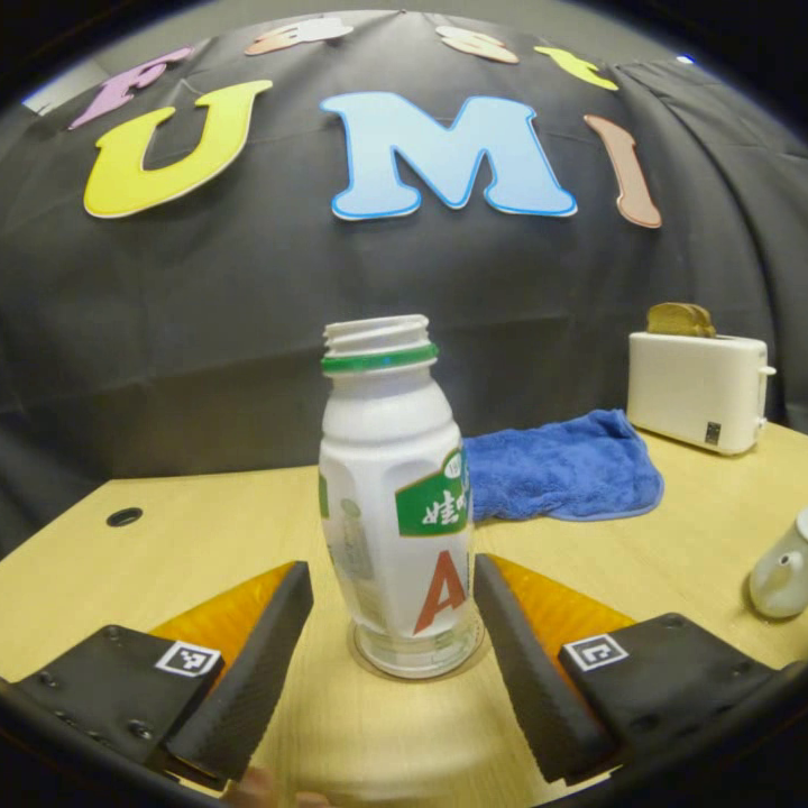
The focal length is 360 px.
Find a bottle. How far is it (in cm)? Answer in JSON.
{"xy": [393, 450], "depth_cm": 10.9}
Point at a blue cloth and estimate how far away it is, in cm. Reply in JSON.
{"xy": [572, 473], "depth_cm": 34.0}
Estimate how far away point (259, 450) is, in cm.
51.6
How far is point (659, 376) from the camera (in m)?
0.421
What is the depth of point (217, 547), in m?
0.325
